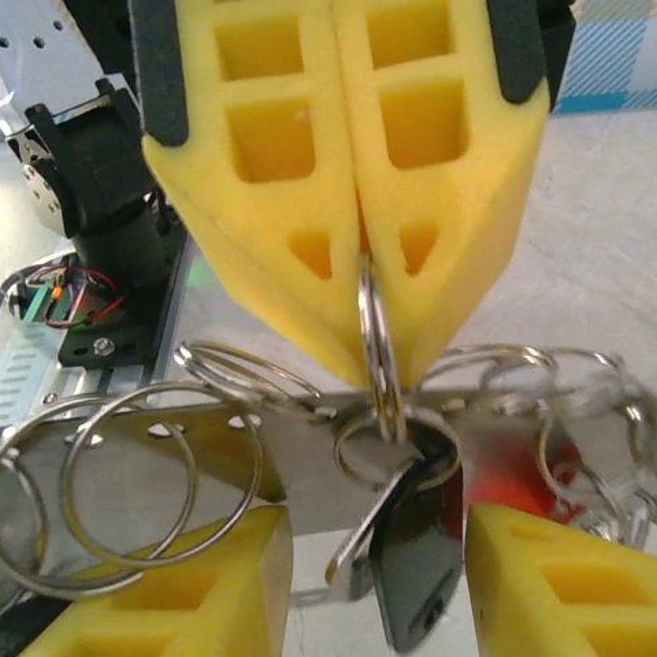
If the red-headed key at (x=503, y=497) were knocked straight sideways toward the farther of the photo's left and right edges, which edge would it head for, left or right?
left
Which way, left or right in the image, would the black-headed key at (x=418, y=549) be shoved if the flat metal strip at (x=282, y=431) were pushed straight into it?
right
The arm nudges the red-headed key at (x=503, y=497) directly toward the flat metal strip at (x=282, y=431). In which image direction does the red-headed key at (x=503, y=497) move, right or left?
left
